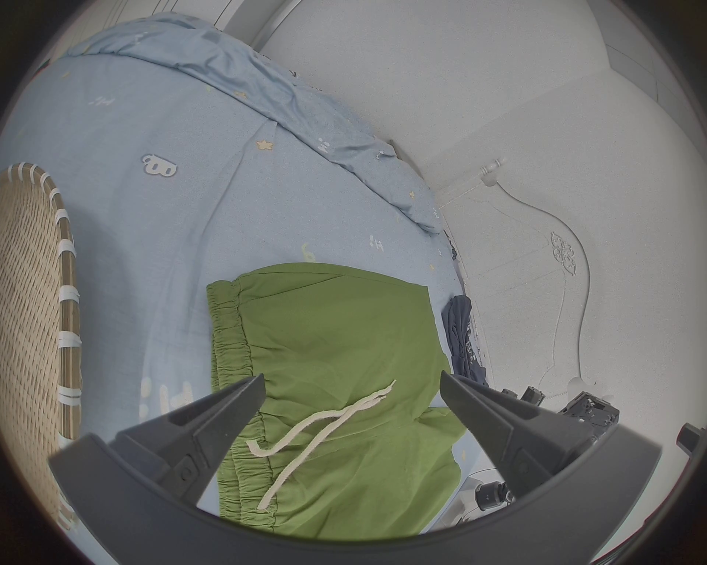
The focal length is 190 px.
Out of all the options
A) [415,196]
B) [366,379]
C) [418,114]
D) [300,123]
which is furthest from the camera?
[418,114]

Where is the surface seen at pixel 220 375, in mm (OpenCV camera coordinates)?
(-108, 75, 127)

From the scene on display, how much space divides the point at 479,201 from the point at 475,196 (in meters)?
0.043

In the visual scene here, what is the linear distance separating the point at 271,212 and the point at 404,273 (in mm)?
339

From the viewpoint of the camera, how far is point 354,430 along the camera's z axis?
18.8 cm

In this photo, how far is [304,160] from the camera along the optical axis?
35.1 cm

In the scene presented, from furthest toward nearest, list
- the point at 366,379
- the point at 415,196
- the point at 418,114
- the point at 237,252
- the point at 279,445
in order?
the point at 418,114
the point at 415,196
the point at 366,379
the point at 237,252
the point at 279,445

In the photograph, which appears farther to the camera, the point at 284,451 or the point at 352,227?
the point at 352,227

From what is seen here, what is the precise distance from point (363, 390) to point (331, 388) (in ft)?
0.210

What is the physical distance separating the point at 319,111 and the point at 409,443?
2.381 feet

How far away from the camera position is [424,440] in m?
0.250

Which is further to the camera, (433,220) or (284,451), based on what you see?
(433,220)

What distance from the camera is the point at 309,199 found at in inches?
12.47

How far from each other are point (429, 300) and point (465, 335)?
25.6 centimetres

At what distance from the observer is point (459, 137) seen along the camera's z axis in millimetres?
1224

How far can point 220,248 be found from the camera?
0.181 m

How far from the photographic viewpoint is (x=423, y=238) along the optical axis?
0.719 meters

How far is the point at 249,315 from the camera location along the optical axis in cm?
16.7

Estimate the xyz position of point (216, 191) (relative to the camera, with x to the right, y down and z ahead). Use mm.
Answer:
(-172, -115, 194)

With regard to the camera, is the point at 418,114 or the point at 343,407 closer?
the point at 343,407

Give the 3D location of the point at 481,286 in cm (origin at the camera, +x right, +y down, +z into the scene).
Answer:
(66.2, 2.0, 88.0)

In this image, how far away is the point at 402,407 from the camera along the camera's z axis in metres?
0.271

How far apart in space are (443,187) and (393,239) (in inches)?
43.12
